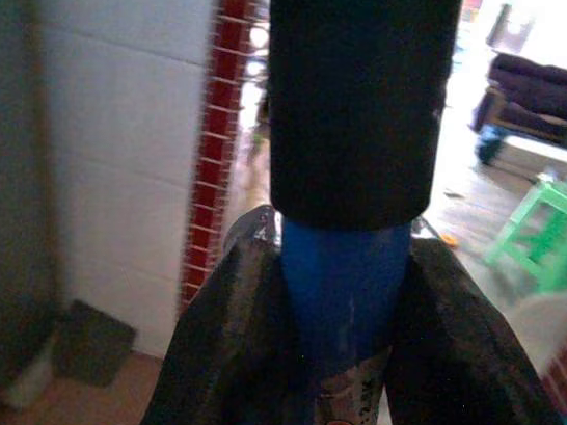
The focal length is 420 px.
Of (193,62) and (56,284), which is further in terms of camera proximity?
(56,284)

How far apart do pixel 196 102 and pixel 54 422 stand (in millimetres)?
677

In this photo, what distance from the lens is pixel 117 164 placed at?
77.6 centimetres

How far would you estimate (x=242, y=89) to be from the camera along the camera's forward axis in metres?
0.66

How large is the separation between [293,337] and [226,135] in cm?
64.9

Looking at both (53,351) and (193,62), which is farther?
(53,351)

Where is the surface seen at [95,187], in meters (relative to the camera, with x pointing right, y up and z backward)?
(-0.362, 0.048, -0.811)

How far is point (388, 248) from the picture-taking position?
2.46 inches

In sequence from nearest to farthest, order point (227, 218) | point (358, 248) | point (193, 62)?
point (358, 248) < point (193, 62) < point (227, 218)

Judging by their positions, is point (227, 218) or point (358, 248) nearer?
point (358, 248)

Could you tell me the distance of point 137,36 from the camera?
0.66m

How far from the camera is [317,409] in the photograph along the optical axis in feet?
0.26

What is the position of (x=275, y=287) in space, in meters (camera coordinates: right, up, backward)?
(-0.001, -0.011, -0.064)

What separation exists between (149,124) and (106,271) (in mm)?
352

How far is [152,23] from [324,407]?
69.0cm

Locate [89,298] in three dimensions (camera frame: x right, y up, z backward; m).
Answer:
(-0.425, -0.189, -0.934)

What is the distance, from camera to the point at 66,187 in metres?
0.82

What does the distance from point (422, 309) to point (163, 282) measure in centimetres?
85.5

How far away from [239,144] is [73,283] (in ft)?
1.66

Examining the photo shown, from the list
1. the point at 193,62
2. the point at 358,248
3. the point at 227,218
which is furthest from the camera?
the point at 227,218

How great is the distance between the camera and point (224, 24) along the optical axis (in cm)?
61.9

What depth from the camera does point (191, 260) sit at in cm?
81.9

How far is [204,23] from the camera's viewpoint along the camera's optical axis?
62.6 cm
